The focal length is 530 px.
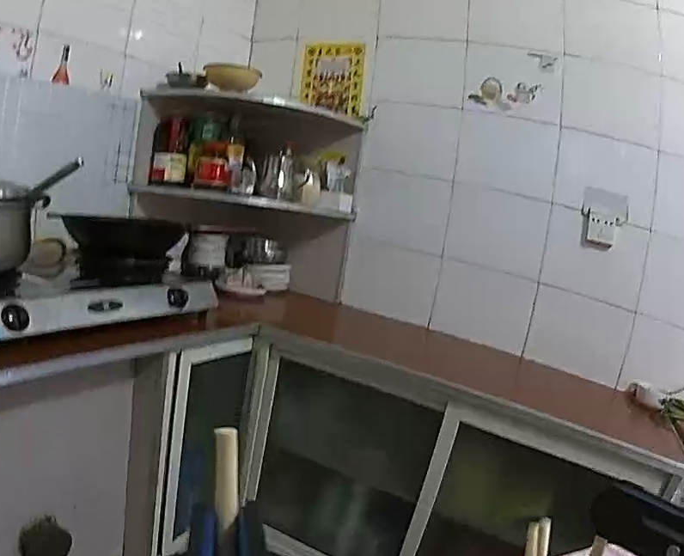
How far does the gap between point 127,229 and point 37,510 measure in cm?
65.6

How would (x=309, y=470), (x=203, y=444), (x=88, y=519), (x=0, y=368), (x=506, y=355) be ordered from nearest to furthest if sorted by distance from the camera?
1. (x=0, y=368)
2. (x=88, y=519)
3. (x=203, y=444)
4. (x=309, y=470)
5. (x=506, y=355)

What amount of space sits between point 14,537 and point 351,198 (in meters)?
1.465

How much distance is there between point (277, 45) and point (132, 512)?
1.751 metres

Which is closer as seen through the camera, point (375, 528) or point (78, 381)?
point (78, 381)

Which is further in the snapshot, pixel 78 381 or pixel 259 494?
pixel 259 494

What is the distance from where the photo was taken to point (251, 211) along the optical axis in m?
1.943

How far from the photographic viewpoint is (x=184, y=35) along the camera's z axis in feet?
5.562

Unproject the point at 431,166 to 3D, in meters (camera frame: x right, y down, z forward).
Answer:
(0.308, -0.376, 1.738)

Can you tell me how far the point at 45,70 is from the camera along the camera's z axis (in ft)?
4.054

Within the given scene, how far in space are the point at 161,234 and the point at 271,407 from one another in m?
0.534

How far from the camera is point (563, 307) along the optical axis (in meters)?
1.566

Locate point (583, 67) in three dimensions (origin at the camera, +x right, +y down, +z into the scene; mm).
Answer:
(805, -701, 1502)

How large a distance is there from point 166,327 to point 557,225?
119.3 cm

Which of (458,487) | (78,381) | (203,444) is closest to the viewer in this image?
(78,381)

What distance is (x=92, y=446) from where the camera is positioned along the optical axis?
985 mm

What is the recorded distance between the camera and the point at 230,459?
4.87 inches

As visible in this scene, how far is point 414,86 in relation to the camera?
1749 millimetres

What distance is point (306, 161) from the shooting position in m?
1.790

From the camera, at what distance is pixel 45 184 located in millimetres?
813

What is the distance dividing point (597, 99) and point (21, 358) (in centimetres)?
170.1

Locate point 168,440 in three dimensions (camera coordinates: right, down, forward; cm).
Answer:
(-38.8, 36.5, 111.1)

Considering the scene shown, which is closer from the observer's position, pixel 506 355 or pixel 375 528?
pixel 375 528
